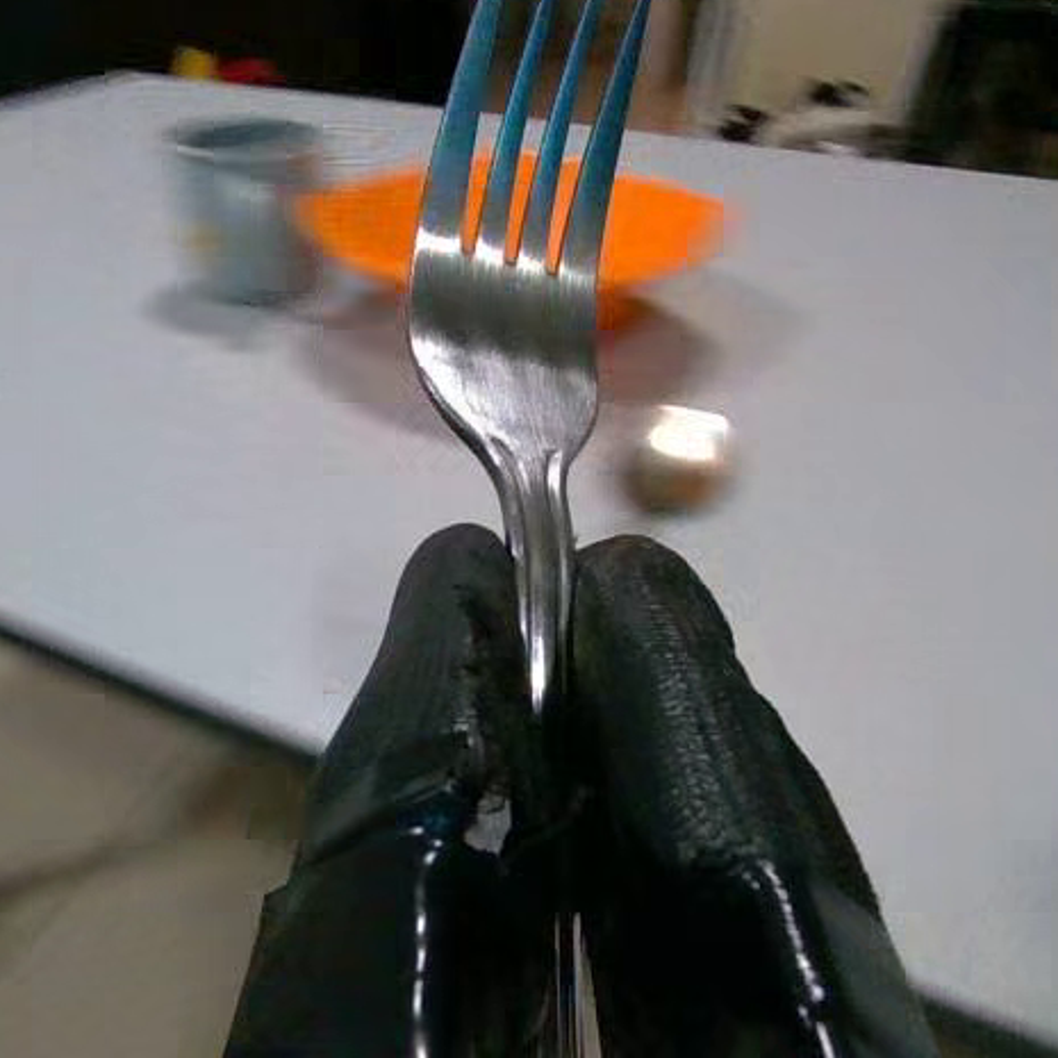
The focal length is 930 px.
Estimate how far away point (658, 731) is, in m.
0.066
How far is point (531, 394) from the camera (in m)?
0.116
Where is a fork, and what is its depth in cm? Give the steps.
Position in the image: (501, 296)
Endpoints: (411, 337), (594, 360)
Size in the image = sqrt((594 - 411)**2 + (360 - 337)**2) = 184 px
True size ~ 2.4 cm
Depth = focal length * true size / size in the image = 930 * 2.4 / 184 = 12.1 cm
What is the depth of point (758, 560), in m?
0.313
